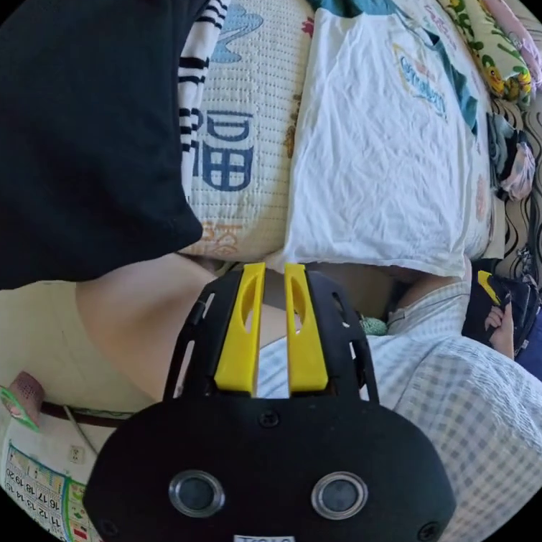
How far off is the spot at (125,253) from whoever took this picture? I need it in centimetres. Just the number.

13.7

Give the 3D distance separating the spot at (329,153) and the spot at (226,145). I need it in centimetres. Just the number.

15.8

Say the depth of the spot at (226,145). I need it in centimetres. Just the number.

22.5

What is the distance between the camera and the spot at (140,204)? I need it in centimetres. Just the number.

11.6

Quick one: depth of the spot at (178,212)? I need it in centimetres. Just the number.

14.7

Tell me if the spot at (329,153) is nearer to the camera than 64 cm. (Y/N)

Y

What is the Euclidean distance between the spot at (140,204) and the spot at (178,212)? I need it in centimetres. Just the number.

3.5

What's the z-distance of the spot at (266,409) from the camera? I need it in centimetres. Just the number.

5.0

